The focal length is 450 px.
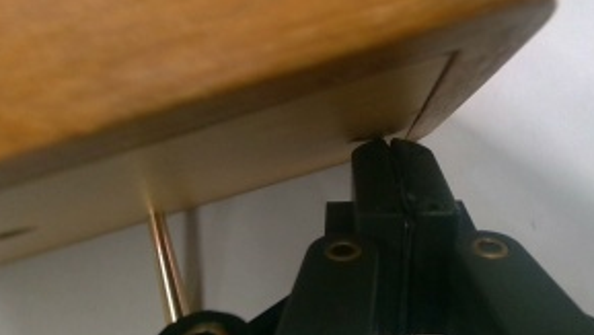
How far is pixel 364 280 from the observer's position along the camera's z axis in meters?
0.062

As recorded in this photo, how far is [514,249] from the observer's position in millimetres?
66

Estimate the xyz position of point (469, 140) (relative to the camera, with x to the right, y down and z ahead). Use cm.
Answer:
(5.8, -0.9, 14.5)

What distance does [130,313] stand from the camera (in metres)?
0.153

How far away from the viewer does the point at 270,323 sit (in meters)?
0.064

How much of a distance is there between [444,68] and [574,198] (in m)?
0.095

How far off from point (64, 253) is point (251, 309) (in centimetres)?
7.4

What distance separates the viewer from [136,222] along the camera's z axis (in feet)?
0.530

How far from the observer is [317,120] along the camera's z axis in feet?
0.229

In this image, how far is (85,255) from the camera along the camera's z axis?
0.166m

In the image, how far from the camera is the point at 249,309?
0.141 m

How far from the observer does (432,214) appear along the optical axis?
7.1cm

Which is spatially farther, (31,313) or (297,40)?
(31,313)

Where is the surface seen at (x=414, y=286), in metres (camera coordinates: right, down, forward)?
(0.020, 0.020, 0.074)

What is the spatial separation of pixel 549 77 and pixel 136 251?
0.156 metres

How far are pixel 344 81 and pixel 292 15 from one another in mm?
11

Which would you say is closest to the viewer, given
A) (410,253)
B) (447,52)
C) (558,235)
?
(447,52)

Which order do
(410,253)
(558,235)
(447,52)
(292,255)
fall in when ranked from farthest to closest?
1. (292,255)
2. (558,235)
3. (410,253)
4. (447,52)

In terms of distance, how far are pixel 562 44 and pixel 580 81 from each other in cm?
1.7

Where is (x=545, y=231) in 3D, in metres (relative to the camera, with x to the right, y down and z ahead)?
(0.074, 0.019, 0.126)

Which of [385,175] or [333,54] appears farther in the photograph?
[385,175]

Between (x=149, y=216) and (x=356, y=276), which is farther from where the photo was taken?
(x=149, y=216)
